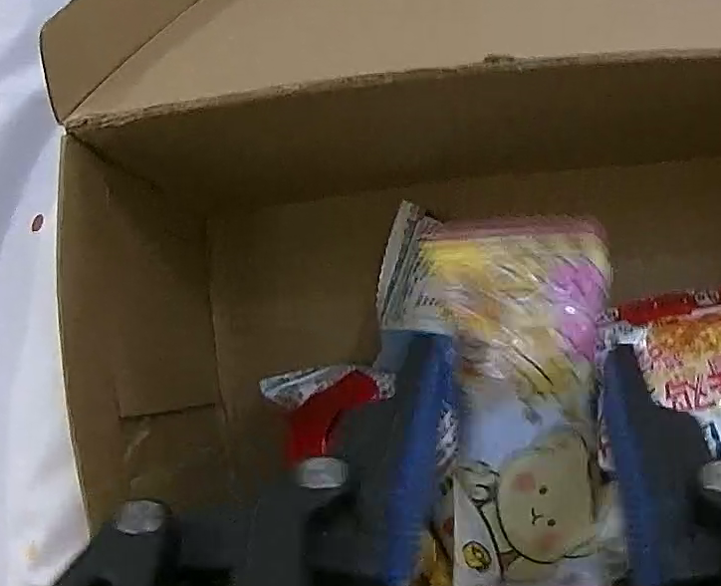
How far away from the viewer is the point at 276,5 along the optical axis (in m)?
0.21

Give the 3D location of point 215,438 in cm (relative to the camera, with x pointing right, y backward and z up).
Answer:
(-6.0, -24.0, -5.9)

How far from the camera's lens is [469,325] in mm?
123

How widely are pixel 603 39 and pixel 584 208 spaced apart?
10.0cm

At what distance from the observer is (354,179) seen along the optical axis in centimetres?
22.6

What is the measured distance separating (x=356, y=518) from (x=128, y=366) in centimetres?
12.5

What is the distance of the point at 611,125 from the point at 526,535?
0.13 meters

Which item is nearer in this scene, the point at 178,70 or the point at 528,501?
the point at 528,501

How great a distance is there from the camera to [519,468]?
0.392 feet

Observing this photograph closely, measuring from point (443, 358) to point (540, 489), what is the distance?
0.03 meters

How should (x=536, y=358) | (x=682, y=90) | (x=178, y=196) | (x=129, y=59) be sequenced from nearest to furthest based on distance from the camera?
(x=536, y=358) → (x=682, y=90) → (x=129, y=59) → (x=178, y=196)

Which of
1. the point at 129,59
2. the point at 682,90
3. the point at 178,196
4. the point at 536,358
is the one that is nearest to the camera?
the point at 536,358

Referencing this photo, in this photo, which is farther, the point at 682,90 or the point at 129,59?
the point at 129,59

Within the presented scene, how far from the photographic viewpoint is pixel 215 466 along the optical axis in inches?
9.24

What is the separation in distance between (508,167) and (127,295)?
5.74 inches

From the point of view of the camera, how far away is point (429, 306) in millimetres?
128

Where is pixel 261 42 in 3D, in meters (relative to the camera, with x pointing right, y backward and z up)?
(-0.032, -0.171, 0.072)

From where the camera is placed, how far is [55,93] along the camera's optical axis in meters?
0.16

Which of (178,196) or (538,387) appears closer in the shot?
(538,387)

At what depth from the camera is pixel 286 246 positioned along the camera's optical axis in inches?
9.84

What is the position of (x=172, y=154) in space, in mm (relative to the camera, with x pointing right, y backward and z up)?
(-59, -181, 40)

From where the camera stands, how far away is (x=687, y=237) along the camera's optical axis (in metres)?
0.22

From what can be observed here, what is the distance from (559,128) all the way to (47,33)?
0.533ft
